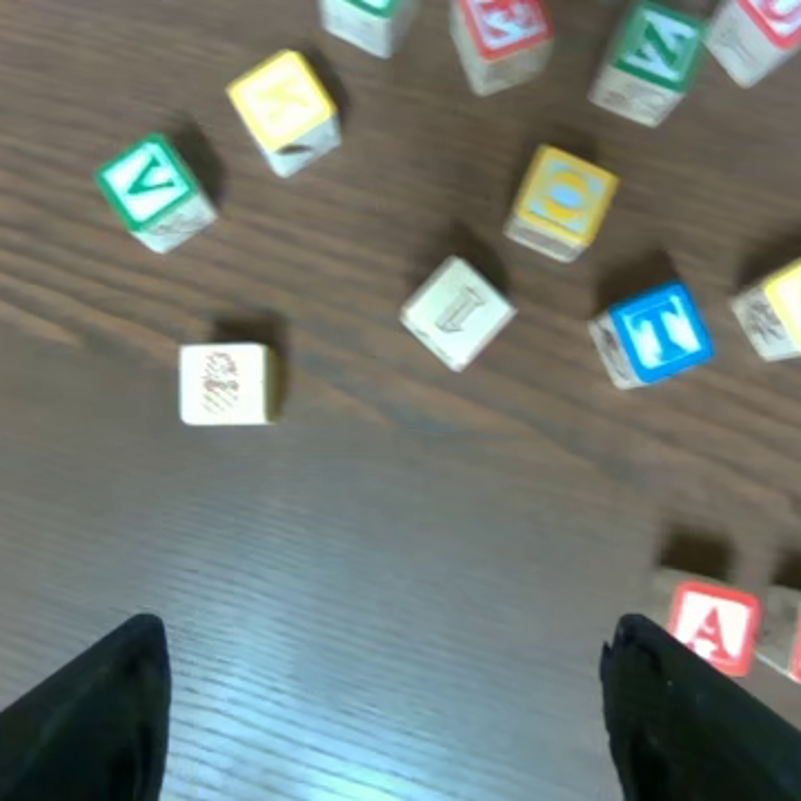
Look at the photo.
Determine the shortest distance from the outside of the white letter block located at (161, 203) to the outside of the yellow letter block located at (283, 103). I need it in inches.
1.1 inches.
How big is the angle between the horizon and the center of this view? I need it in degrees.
87 degrees.
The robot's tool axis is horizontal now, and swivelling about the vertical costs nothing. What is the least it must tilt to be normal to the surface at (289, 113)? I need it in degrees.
87 degrees.
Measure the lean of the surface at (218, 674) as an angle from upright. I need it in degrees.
90 degrees.
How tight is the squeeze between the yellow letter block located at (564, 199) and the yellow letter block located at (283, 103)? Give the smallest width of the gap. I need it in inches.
3.0 inches.
